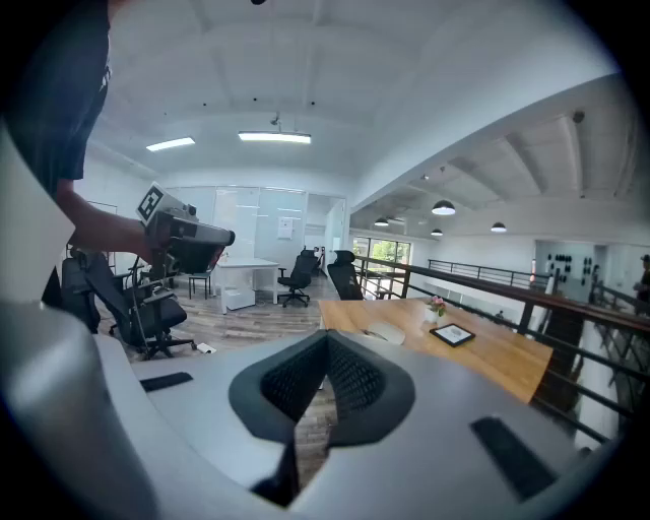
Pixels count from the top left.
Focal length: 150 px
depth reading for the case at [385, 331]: 0.6 metres
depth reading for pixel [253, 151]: 3.0 metres
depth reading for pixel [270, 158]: 3.1 metres
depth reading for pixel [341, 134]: 2.7 metres
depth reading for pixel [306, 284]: 2.8 metres
